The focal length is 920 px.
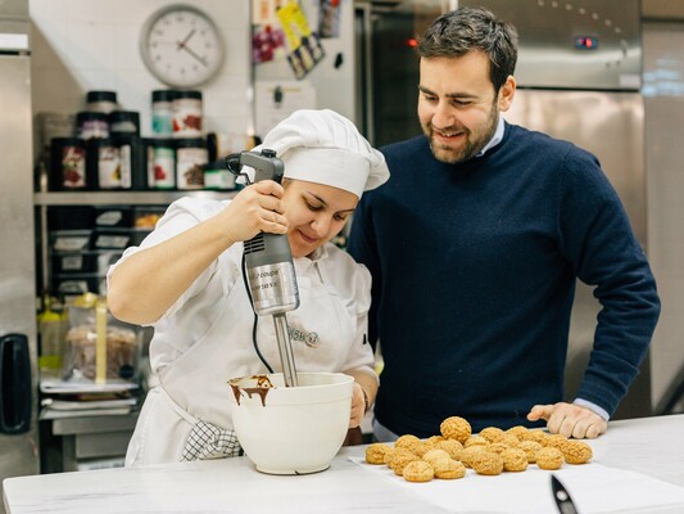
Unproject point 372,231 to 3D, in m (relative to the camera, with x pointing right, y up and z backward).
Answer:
(0.07, 0.06, -2.06)

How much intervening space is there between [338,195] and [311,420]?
1.41 ft

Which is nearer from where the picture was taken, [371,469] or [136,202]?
[371,469]

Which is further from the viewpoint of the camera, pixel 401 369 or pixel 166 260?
pixel 401 369

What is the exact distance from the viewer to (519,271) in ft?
6.28

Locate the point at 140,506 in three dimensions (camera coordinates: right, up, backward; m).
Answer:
(-0.27, -0.34, -1.24)

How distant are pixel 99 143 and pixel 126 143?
0.09 m

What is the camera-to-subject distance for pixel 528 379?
6.29ft

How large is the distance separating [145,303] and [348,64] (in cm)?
234

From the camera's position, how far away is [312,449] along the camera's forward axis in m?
1.38

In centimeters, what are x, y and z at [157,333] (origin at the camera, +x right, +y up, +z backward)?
(-33, -14, -164)

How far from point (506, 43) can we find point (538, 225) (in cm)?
38

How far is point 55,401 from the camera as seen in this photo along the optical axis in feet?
9.21

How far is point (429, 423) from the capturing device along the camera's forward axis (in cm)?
192

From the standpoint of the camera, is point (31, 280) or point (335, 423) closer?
point (335, 423)

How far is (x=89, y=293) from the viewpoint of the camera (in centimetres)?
304

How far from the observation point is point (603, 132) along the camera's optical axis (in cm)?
325

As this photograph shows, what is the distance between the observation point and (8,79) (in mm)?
2698

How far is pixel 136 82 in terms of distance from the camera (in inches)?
134

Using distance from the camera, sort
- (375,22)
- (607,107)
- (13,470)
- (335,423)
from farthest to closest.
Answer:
1. (375,22)
2. (607,107)
3. (13,470)
4. (335,423)

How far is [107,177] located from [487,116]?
1.61m

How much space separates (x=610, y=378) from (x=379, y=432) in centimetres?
53

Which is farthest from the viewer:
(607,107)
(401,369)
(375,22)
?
(375,22)
